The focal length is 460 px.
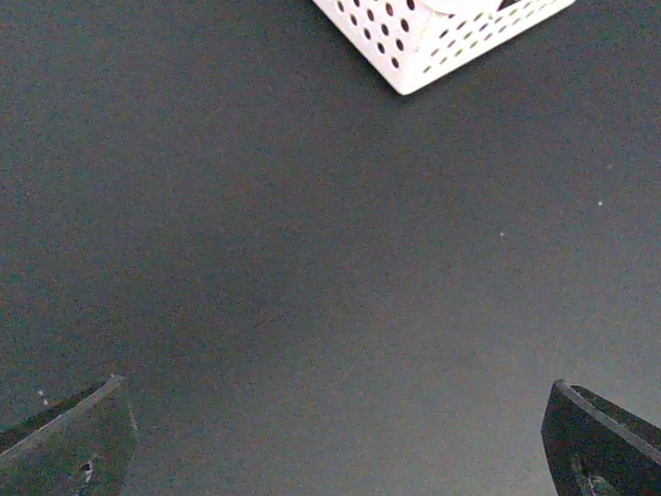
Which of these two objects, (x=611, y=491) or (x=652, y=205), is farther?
(x=652, y=205)

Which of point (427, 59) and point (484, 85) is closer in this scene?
point (427, 59)

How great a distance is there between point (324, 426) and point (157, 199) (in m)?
0.165

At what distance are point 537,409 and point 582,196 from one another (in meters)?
0.149

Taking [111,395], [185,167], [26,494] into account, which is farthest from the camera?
[185,167]

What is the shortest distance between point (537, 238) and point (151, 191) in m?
0.246

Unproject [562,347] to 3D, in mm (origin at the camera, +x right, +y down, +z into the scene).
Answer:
(139, 60, 270)

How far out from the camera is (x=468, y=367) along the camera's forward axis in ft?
0.856

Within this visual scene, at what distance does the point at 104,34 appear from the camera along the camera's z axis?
0.319 meters

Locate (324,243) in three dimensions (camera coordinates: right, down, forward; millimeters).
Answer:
(-4, -2, 279)

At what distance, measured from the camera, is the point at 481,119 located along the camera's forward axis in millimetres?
324

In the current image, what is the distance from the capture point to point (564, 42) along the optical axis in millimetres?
359

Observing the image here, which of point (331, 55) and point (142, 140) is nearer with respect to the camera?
point (142, 140)

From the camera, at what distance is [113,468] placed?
0.087 metres

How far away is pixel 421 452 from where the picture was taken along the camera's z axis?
24.2cm

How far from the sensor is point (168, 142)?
294 mm

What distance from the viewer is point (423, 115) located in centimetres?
32.0

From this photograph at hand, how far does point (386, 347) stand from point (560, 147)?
0.194m

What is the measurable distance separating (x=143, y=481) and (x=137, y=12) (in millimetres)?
308

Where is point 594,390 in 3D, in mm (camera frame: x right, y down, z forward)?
(155, 84, 263)

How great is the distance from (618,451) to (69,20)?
0.390m

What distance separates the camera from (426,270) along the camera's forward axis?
0.916 feet

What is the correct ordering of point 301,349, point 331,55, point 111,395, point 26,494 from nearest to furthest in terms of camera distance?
1. point 26,494
2. point 111,395
3. point 301,349
4. point 331,55
